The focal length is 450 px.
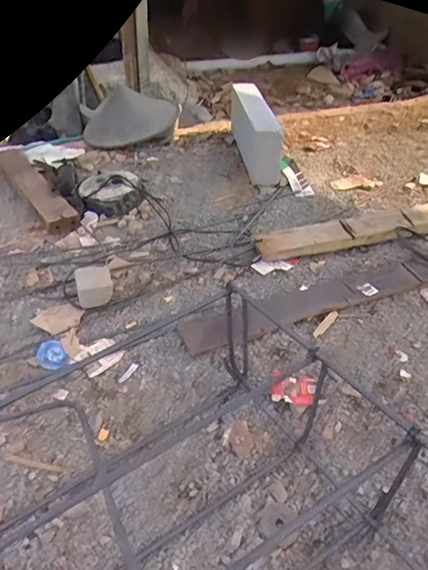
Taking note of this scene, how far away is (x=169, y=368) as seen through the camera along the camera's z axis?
3.258 ft

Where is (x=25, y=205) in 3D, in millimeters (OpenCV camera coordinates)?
(-615, -259, 1482)

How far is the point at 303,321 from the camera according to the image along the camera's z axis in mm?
1124

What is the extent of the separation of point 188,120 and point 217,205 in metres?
0.80

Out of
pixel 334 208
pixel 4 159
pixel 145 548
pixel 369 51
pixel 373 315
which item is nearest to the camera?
pixel 145 548

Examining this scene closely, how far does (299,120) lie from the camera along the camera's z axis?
197.8cm

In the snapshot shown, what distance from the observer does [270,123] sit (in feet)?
4.82

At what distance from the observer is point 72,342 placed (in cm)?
104.3

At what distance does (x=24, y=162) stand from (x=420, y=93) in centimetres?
170.7

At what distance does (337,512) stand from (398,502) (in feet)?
0.38

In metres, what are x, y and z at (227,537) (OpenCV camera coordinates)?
(0.021, 0.405, 0.729)

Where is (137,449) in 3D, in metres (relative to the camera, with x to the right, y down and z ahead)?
(-0.145, 0.311, 0.858)

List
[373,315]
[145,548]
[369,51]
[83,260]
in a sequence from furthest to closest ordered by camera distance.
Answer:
[369,51]
[83,260]
[373,315]
[145,548]

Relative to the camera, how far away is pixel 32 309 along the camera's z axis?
112.8 centimetres

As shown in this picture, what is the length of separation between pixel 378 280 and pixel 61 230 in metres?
0.92

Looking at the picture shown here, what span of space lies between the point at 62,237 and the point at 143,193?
0.904 feet

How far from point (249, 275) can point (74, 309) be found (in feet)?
1.52

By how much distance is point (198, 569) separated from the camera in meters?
0.69

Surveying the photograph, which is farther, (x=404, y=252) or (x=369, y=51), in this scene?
(x=369, y=51)

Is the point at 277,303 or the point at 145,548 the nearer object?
the point at 145,548

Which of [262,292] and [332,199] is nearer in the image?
[262,292]

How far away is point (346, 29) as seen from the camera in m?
2.45

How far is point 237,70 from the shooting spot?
8.767ft
